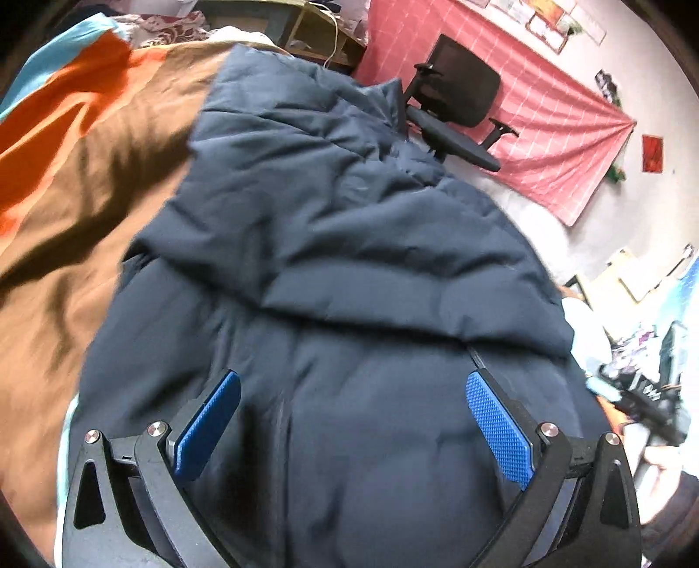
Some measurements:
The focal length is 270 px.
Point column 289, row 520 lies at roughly 3.2in from the camera.
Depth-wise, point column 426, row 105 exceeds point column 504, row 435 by 41.8in.
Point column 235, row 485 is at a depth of 3.3in.
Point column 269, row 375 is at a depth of 4.6in.
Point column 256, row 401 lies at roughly 4.3in from the camera.
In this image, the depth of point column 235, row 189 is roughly 4.9in.
